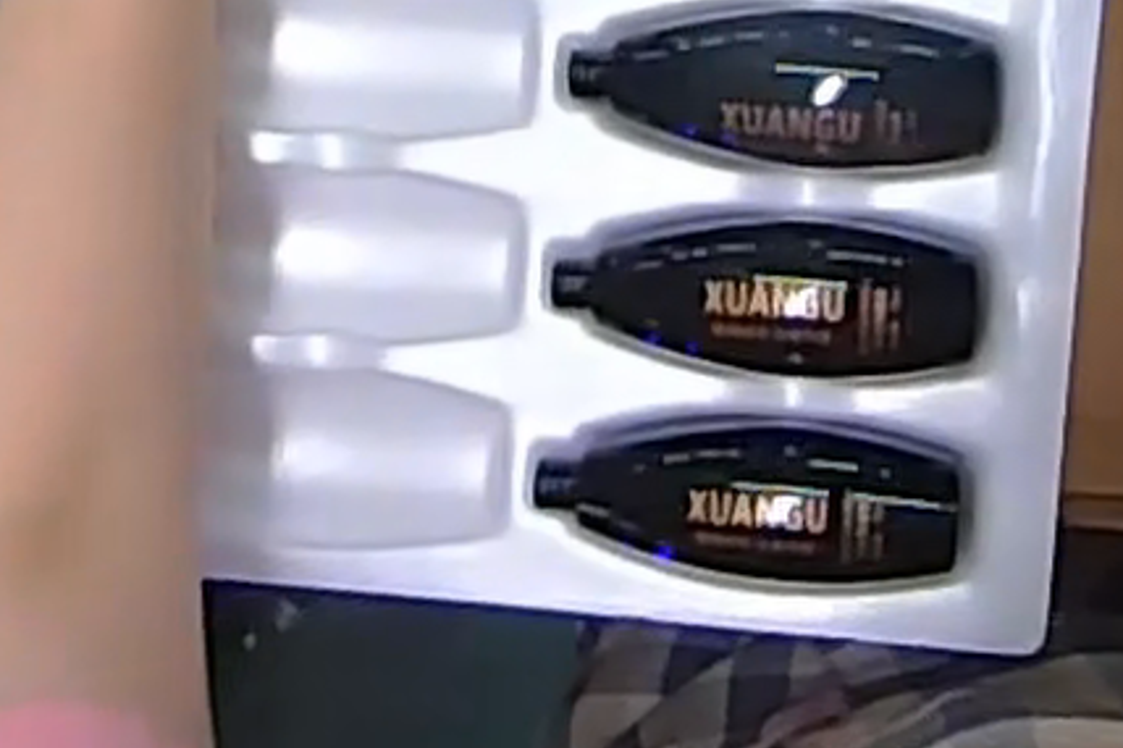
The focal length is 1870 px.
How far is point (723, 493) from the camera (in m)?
0.440
